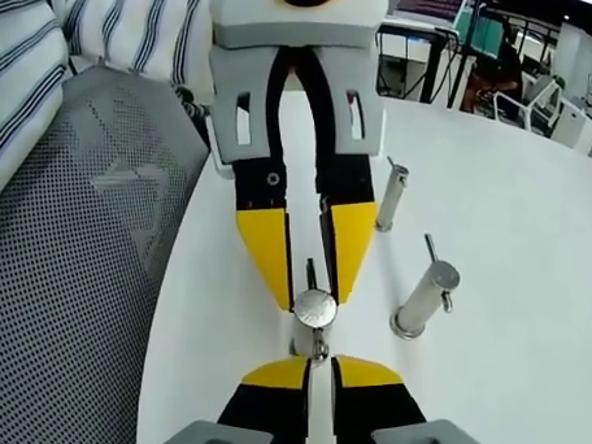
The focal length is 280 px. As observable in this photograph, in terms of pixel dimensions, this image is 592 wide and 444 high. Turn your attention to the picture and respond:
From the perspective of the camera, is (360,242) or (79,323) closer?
(360,242)

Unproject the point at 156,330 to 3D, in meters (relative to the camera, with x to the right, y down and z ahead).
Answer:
(-0.101, 0.076, 0.169)

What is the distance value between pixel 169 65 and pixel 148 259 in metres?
0.168

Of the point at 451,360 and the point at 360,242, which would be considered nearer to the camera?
the point at 360,242

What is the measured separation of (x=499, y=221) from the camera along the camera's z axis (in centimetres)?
25.8

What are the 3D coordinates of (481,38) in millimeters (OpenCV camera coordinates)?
(1100, -1144, 1105)

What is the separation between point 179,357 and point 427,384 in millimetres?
167

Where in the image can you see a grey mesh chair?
[56,307]

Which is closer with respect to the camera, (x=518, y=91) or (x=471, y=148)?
(x=471, y=148)

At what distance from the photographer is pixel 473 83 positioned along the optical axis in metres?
1.617

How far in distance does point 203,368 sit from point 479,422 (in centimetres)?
19.3

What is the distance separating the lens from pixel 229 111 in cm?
11.4

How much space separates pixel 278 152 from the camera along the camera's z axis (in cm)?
11.9

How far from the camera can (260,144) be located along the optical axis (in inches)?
4.54

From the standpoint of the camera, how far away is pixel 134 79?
0.234 m

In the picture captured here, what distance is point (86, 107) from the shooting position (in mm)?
183

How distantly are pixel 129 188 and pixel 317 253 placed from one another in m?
0.183

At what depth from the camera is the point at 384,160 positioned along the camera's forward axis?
328mm
